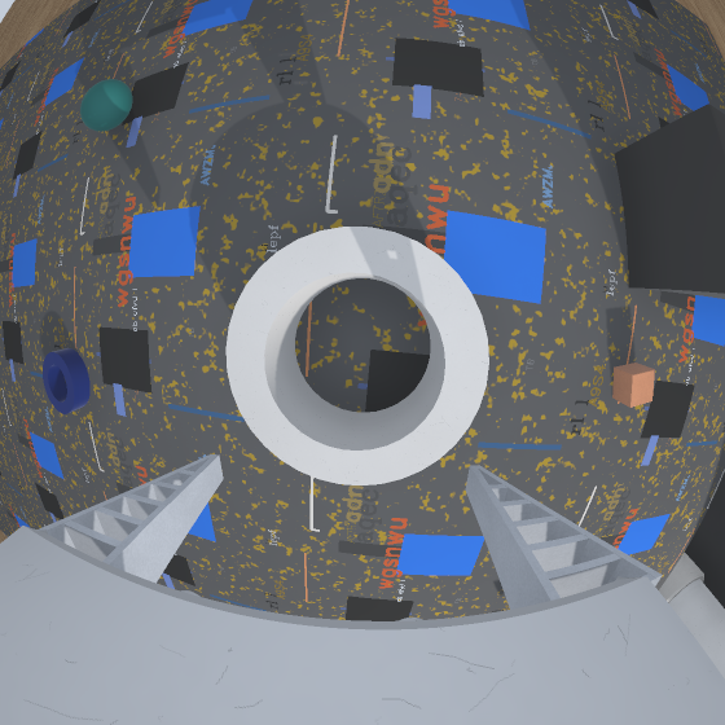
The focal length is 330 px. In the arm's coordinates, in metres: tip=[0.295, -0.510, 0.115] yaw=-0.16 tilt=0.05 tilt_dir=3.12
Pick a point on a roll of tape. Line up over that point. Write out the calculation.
Roll of tape: at (328, 426)
Spot straight below the gripper: (347, 451)
Gap right in the picture ≈ -0.013 m
Gap up in the picture ≈ 0.003 m
Picture right, in the arm's axes = (cos(yaw), sin(yaw)) = (cos(-0.16), sin(-0.16)) = (0.987, -0.159)
Picture up, in the arm's axes = (-sin(yaw), cos(yaw)) = (0.159, 0.987)
Move = gap right · picture right + gap up · picture up = -0.013 · (0.987, -0.159) + 0.003 · (0.159, 0.987) = (-0.012, 0.005) m
New position = tip + move = (0.295, -0.510) + (-0.012, 0.005) = (0.283, -0.505) m
Distance to move = √((-0.012)² + 0.005²) = 0.013 m
Lined up before moving (within 0.02 m)? 0.013 < 0.02, so yes
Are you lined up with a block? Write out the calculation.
Block: at (633, 385)
Spot straight below the gripper: (347, 451)
Gap right in the picture ≈ 0.168 m
Gap up in the picture ≈ 0.027 m
Picture right, in the arm's axes = (cos(yaw), sin(yaw)) = (cos(-0.16), sin(-0.16)) = (0.987, -0.159)
Picture up, in the arm's axes = (-sin(yaw), cos(yaw)) = (0.159, 0.987)
Move = gap right · picture right + gap up · picture up = 0.168 · (0.987, -0.159) + 0.027 · (0.159, 0.987) = (0.170, 0.000) m
New position = tip + move = (0.295, -0.510) + (0.170, 0.000) = (0.465, -0.510) m
Distance to move = √(0.170² + 0.000²) = 0.170 m
Lined up (within 0.02 m)? 0.170 ≥ 0.02, so no
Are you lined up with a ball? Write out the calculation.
Ball: at (106, 105)
Spot straight below the gripper: (347, 451)
Gap right in the picture ≈ -0.177 m
Gap up in the picture ≈ 0.212 m
Picture right, in the arm's axes = (cos(yaw), sin(yaw)) = (cos(-0.16), sin(-0.16)) = (0.987, -0.159)
Picture up, in the arm's axes = (-sin(yaw), cos(yaw)) = (0.159, 0.987)
Move = gap right · picture right + gap up · picture up = -0.177 · (0.987, -0.159) + 0.212 · (0.159, 0.987) = (-0.141, 0.237) m
New position = tip + move = (0.295, -0.510) + (-0.141, 0.237) = (0.154, -0.273) m
Distance to move = √((-0.141)² + 0.237²) = 0.276 m
Lined up (within 0.02 m)? 0.276 ≥ 0.02, so no
